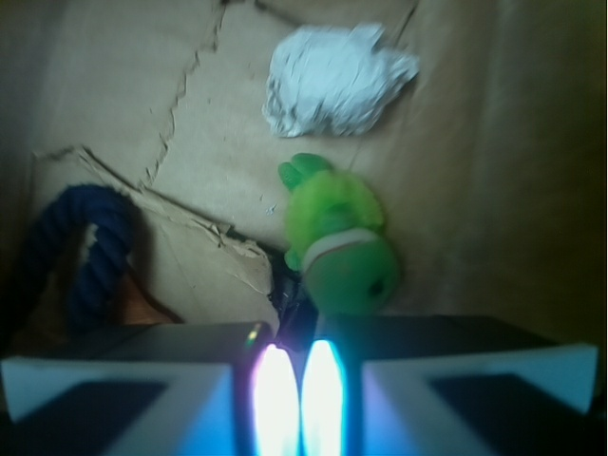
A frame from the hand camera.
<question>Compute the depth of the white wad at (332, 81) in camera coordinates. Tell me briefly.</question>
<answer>Looking through the camera, the white wad at (332, 81) is about 11.2 centimeters away.</answer>
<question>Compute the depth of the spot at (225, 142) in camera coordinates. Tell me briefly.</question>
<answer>Looking through the camera, the spot at (225, 142) is about 16.3 centimeters away.</answer>
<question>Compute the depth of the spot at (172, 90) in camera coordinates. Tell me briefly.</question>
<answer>Looking through the camera, the spot at (172, 90) is about 16.2 centimeters away.</answer>
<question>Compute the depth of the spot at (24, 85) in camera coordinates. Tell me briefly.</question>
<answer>Looking through the camera, the spot at (24, 85) is about 15.8 centimeters away.</answer>
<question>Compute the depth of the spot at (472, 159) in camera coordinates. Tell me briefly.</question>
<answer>Looking through the camera, the spot at (472, 159) is about 14.3 centimeters away.</answer>
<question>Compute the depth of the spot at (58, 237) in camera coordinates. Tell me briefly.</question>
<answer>Looking through the camera, the spot at (58, 237) is about 16.6 centimeters away.</answer>
